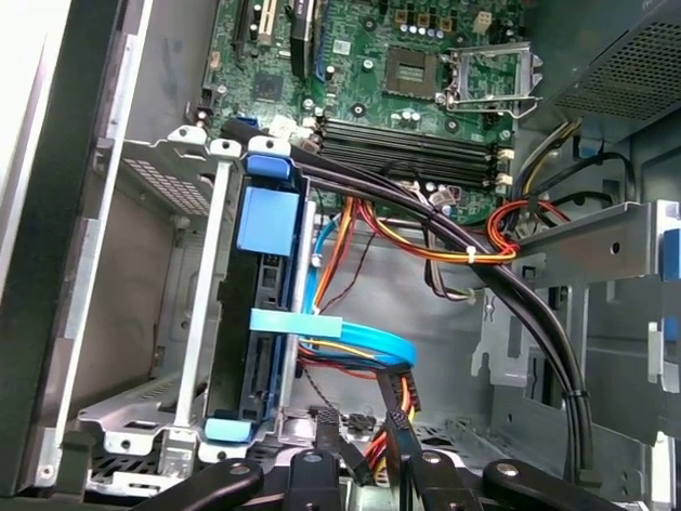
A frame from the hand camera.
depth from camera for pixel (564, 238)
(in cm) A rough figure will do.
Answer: approx. 25 centimeters
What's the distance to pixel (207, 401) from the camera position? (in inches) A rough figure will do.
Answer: approx. 7 inches
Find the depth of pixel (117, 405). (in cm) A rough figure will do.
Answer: approx. 19 centimeters
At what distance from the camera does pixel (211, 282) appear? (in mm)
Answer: approx. 175 millimeters
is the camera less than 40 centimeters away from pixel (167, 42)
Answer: yes
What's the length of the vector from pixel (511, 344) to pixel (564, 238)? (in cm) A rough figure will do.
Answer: approx. 7 centimeters
